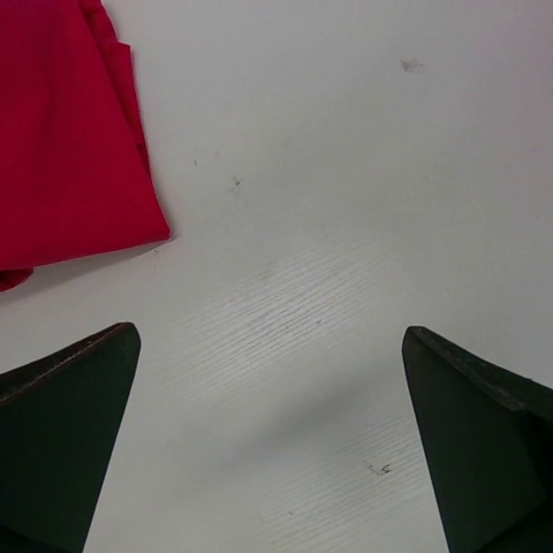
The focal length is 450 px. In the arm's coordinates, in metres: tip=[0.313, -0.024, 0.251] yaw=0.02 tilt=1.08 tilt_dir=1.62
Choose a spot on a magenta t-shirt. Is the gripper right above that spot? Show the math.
Magenta t-shirt: at (27, 128)
Spot straight below the gripper: (296, 357)
Error right in the image ≈ -0.204 m
Error up in the image ≈ 0.170 m
Image right, in the arm's axes = (cos(yaw), sin(yaw)) = (cos(0.02), sin(0.02)) = (1.000, 0.020)
Image up, in the arm's axes = (-sin(yaw), cos(yaw)) = (-0.020, 1.000)
Move = error right × image right + error up × image up = -0.204 × (1.000, 0.020) + 0.170 × (-0.020, 1.000) = (-0.207, 0.166) m
New position = tip + move = (0.313, -0.024) + (-0.207, 0.166) = (0.106, 0.142) m
Length of the move = √((-0.207)² + 0.166²) = 0.265 m
Lined up (within 0.02 m)? 0.265 ≥ 0.02, so no
